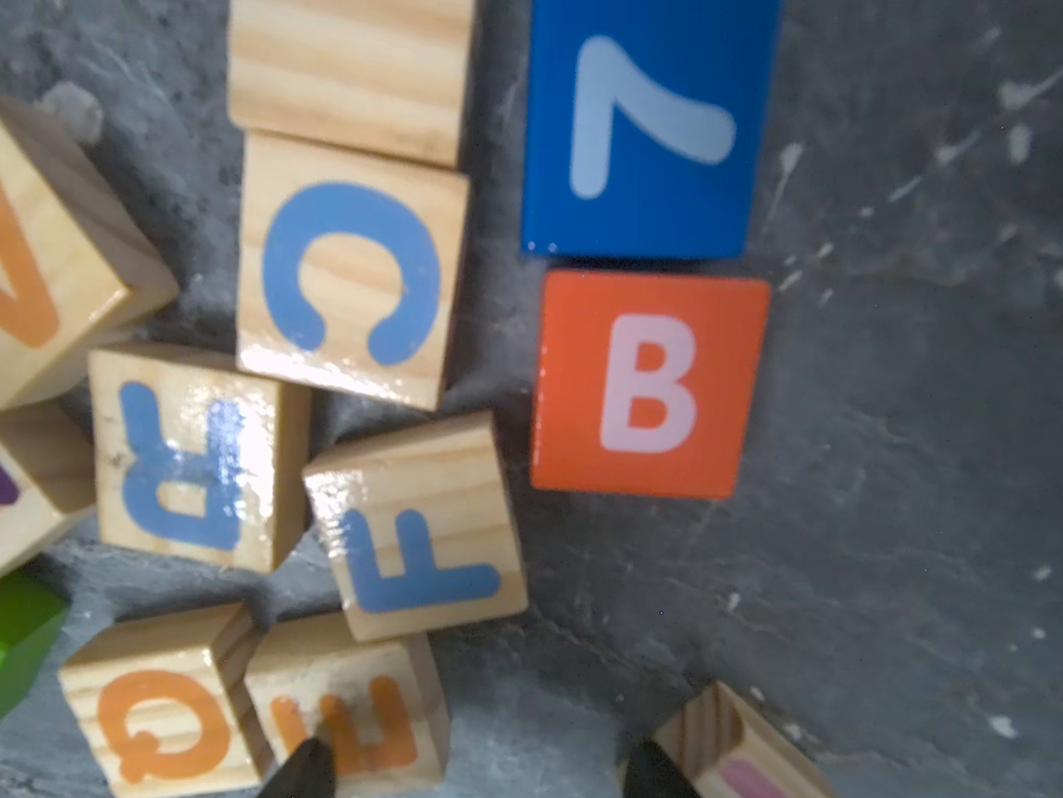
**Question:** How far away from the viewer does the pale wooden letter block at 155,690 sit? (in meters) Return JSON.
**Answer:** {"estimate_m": 0.093}

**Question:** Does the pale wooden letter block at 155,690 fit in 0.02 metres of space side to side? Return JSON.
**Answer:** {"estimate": false}

